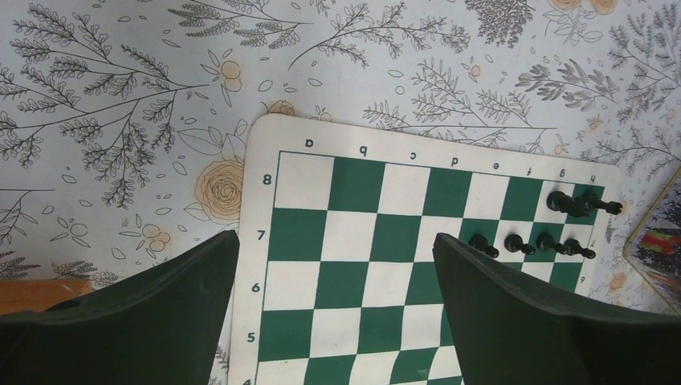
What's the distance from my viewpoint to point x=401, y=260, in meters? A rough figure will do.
0.26 meters

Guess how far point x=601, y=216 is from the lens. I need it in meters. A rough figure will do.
0.32 meters

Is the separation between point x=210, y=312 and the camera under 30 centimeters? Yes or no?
yes

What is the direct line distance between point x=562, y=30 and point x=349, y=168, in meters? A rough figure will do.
0.20 meters

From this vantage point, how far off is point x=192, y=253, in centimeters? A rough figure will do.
11 centimeters

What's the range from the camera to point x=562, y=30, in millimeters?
264 millimeters

